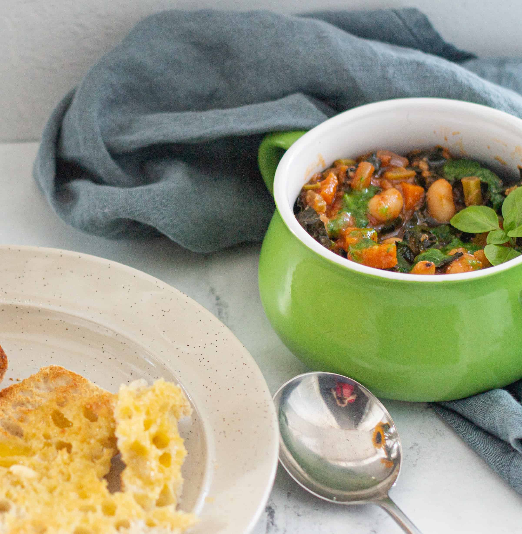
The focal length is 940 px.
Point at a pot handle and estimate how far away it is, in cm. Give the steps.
Position in the image: (274, 154)
Endpoints: (262, 178), (285, 132)
Apparent size = √((285 - 262)² + (178 - 132)²) = 51 px
True size ≈ 2.4 cm
Depth = focal length · true size / apparent size = 940 · 2.4 / 51 = 44.2 cm
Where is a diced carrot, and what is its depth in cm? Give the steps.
Position in the image: (376, 256)
Endpoints: (348, 256), (396, 256)
Apparent size = 396 - 348 = 48 px
True size ≈ 1.9 cm
Depth = focal length · true size / apparent size = 940 · 1.9 / 48 = 37.2 cm
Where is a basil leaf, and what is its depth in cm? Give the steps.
Position in the image: (475, 219)
Endpoints: (449, 221), (498, 219)
Apparent size = √((498 - 449)² + (221 - 219)²) = 49 px
True size ≈ 2.0 cm
Depth = focal length · true size / apparent size = 940 · 2.0 / 49 = 38.4 cm
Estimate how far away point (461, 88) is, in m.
0.434
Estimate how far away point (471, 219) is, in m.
0.385
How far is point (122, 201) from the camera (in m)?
0.432
